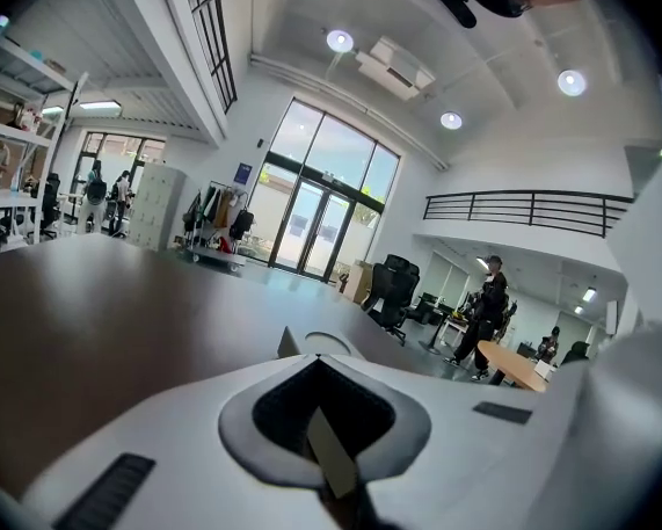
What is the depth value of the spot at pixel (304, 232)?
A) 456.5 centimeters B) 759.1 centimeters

A

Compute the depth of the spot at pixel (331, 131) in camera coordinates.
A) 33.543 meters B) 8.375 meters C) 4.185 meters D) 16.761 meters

C

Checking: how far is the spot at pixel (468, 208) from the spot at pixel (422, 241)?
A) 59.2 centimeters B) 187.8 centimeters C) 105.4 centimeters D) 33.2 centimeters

B

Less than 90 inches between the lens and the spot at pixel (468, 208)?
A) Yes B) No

B

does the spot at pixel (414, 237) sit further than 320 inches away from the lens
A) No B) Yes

A

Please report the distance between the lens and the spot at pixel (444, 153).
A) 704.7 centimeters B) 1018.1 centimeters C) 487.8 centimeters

C

